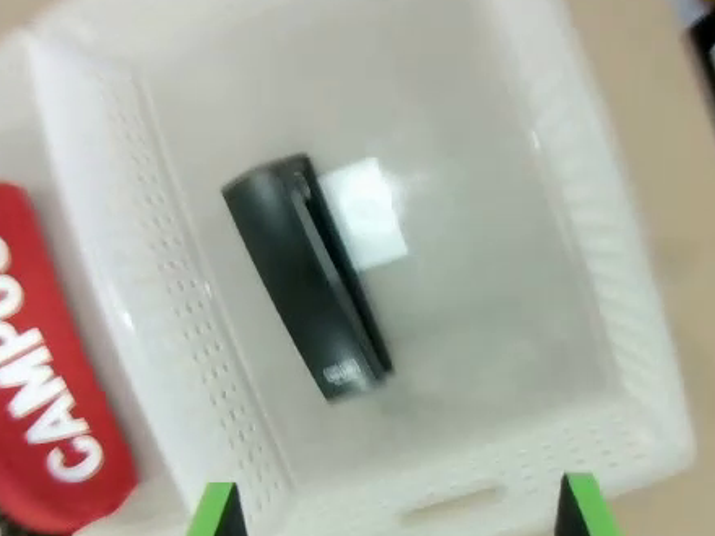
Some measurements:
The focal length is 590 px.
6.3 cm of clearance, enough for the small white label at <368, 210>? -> yes
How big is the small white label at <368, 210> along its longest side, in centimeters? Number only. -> 5.3
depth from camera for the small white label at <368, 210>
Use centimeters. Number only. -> 28.9
